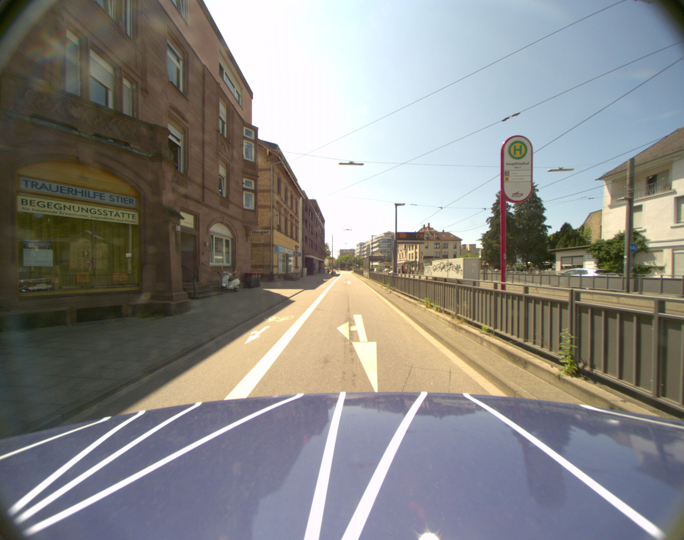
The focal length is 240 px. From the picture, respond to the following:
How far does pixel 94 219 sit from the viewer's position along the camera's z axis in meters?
6.20

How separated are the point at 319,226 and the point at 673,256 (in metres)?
53.9

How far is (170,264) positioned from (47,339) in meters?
2.86

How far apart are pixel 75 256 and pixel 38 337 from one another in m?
2.16

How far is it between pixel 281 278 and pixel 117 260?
63.7ft

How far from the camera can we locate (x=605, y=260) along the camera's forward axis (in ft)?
73.9

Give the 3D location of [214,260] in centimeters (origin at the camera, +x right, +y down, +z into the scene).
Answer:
(-722, -69, 1342)

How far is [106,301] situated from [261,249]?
58.4ft

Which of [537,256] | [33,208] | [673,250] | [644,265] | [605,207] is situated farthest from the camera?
[537,256]

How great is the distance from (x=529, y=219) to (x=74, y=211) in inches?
2116

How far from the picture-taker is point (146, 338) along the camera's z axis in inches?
213

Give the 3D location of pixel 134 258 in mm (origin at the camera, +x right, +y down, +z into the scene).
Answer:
(-6011, -421, 6917)

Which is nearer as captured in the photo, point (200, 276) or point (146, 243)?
point (146, 243)

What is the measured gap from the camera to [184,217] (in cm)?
1083

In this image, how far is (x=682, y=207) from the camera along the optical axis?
17.8 m

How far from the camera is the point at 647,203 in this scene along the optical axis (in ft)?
64.7

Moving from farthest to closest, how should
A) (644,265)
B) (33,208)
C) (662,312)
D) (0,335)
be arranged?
(644,265) → (662,312) → (33,208) → (0,335)

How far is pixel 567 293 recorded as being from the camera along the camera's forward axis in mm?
11957

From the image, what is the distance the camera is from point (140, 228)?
22.3 feet

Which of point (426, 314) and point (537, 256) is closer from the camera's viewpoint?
point (426, 314)

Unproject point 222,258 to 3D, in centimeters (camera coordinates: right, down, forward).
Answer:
(-722, -83, 1434)

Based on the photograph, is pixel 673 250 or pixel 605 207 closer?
pixel 673 250

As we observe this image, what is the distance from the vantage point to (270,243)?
23717 millimetres
